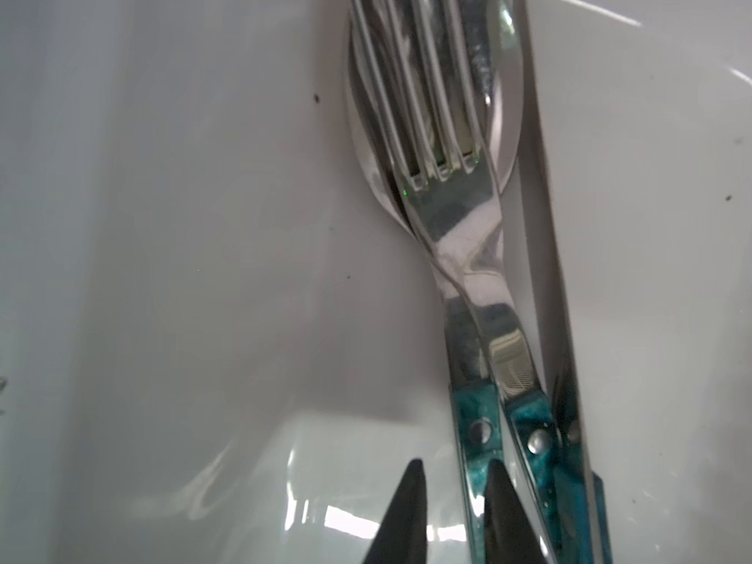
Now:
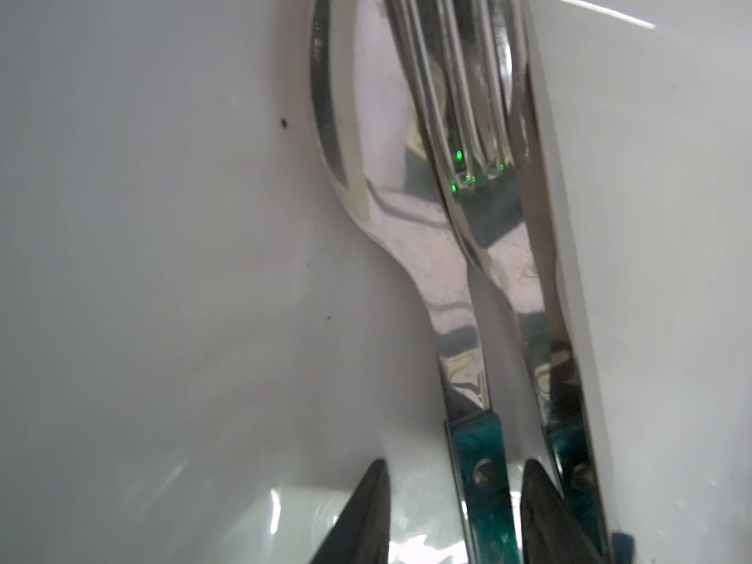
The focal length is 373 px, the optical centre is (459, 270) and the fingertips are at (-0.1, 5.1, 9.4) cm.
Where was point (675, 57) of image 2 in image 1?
[655, 48]
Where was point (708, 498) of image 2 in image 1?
[678, 443]
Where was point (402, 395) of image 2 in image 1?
[414, 348]
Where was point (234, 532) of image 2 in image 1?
[262, 467]
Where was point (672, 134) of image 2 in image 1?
[650, 117]
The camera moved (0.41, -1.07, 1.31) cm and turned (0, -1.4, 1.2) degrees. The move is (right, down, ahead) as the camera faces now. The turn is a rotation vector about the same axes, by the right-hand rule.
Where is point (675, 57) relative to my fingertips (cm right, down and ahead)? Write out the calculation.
Match in image 1: (655, 48)
Lens distortion: small, but non-square pixels can throw off triangulation
Estimated depth: about 8.7 cm
Right of the camera: about 5.0 cm
Down from the camera: about -4.6 cm
Offset = (right, down, depth) - fingertips = (5.0, -4.6, 8.7) - (-0.1, 5.1, 9.4) = (5.1, -9.7, -0.7) cm
Between the fingers? no
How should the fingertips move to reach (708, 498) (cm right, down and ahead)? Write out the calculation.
Match in image 1: (678, 443)
Lens distortion: small
With the camera's turn undone = (678, 443) rotated by (0, 1.4, -1.2) degrees = (694, 441)
Shift in y = 441 - 498 = -57 px
Pixels from centre = 441 - 270 = 171 px
Depth = (focal length * move down - pixels from centre * move ahead) / shift = (373 * (-1.07) - 171 * 1.31) / (-57) = (-399.11 - 224.01) / (-57) = -623.12 / (-57) = 10.9 cm
Right of the camera: about 7.3 cm
Down from the camera: about 6.2 cm
Offset = (right, down, depth) - fingertips = (7.3, 6.2, 10.9) - (-0.1, 5.1, 9.4) = (7.4, 1.1, 1.5) cm
Between the fingers? no
